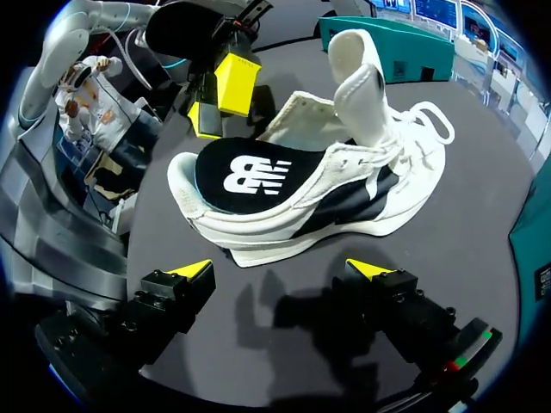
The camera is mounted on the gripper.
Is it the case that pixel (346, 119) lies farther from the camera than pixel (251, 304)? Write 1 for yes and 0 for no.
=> 0
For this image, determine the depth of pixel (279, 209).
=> 113 mm
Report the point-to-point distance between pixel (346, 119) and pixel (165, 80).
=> 2714 mm
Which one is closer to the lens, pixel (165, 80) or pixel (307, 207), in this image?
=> pixel (307, 207)
